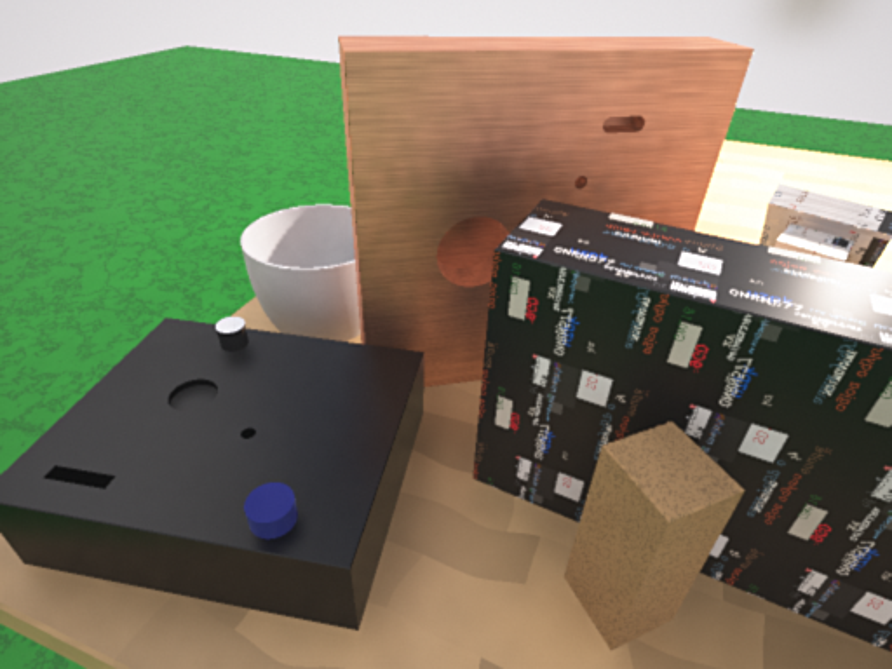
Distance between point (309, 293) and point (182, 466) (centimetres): 15
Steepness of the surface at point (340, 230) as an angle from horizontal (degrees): 87
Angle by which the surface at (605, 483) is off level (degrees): 90
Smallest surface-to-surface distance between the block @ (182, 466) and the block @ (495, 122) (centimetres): 1
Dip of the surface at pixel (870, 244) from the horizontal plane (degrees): 52
